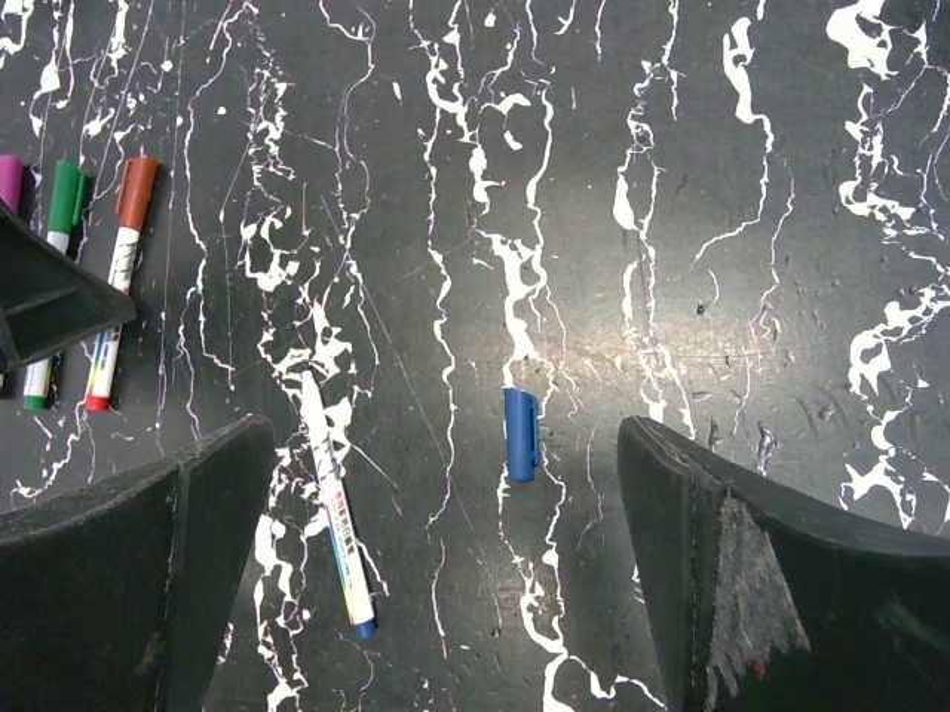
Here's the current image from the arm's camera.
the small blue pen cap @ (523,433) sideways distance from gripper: right by 3 cm
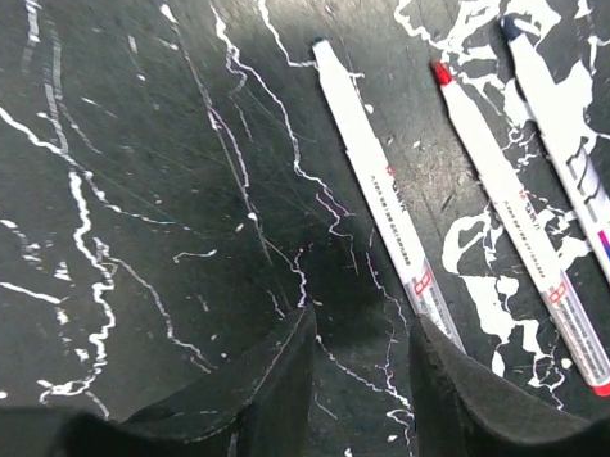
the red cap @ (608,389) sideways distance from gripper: right by 9 cm
